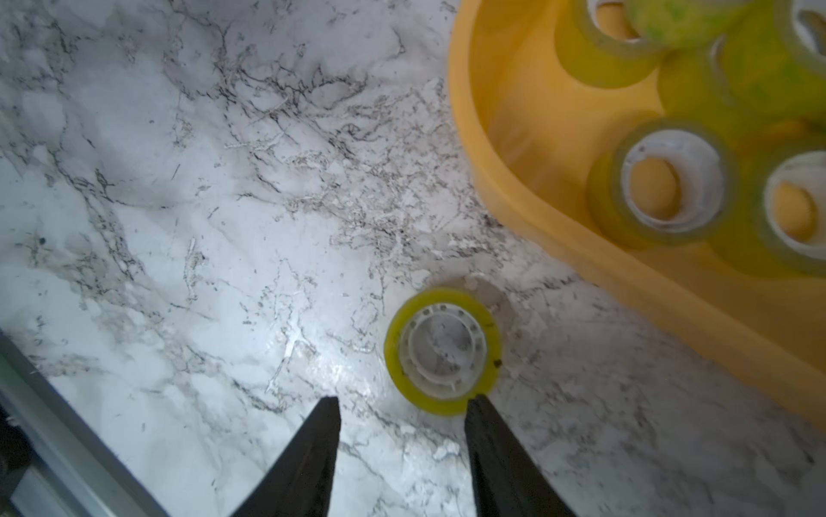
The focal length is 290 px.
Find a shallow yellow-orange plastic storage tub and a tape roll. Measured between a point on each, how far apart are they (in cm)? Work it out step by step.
Shallow yellow-orange plastic storage tub: at (537, 124), depth ≈ 13.7 cm
Tape roll: at (443, 347), depth ≈ 13.6 cm
Difference in the image plane ≈ 10.8 cm
Depth difference = 13.7 − 13.6 = 0.1 cm
Straight-line distance = √(difference in the image plane² + depth difference²) = √(10.8² + 0.1²) = 10.8 cm
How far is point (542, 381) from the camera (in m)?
0.129
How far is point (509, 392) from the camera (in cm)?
13.1
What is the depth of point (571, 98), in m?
0.136
